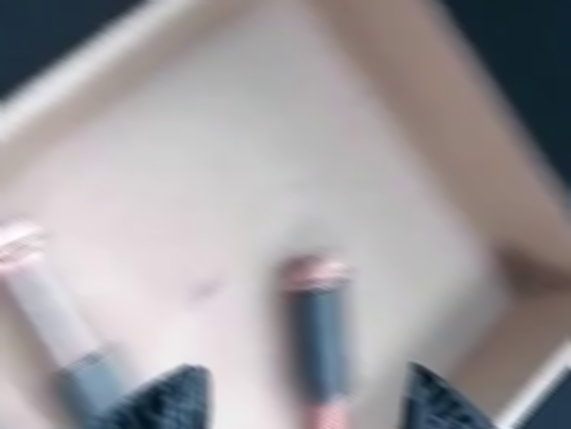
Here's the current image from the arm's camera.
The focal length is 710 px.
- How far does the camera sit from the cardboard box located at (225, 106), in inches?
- roughly 9.2 inches
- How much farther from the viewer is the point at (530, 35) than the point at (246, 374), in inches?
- roughly 2.5 inches
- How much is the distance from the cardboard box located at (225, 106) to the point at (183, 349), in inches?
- roughly 3.1 inches
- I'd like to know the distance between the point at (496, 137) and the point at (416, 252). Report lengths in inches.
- roughly 1.8 inches
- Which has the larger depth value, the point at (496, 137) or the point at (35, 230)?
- the point at (496, 137)
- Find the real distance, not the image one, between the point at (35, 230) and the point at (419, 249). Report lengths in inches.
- roughly 5.0 inches
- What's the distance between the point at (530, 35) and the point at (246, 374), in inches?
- roughly 6.8 inches
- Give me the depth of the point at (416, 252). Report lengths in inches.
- roughly 9.9 inches
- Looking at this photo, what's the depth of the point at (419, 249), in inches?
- roughly 9.9 inches
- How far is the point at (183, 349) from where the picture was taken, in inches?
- roughly 8.7 inches
